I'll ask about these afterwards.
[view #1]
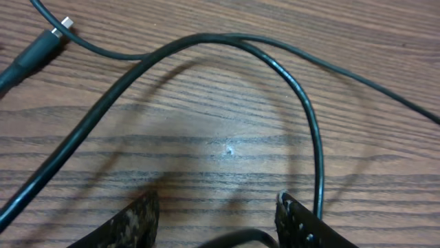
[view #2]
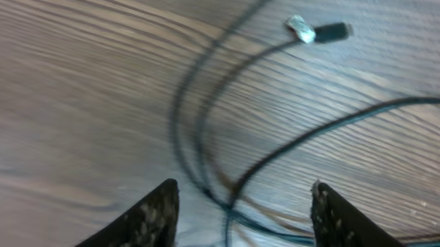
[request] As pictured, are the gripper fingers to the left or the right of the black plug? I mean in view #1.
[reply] right
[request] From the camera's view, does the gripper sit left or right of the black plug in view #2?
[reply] left
